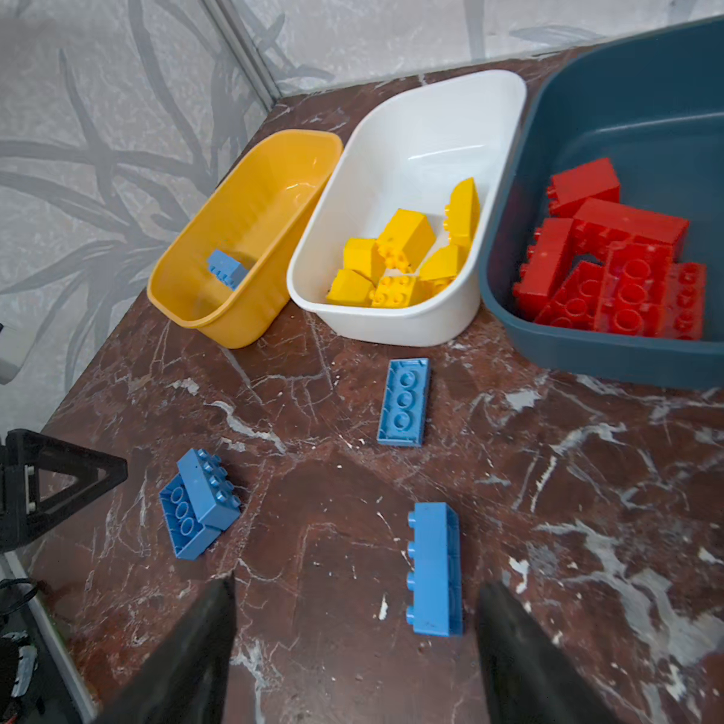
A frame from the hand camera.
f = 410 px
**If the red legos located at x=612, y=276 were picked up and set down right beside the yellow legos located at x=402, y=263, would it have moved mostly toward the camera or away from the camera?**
away from the camera

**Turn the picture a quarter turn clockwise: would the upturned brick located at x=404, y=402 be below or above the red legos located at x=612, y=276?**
above

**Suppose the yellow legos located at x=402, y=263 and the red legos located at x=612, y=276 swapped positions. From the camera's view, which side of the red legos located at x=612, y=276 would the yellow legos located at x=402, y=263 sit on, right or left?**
right

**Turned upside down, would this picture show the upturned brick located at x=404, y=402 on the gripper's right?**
no

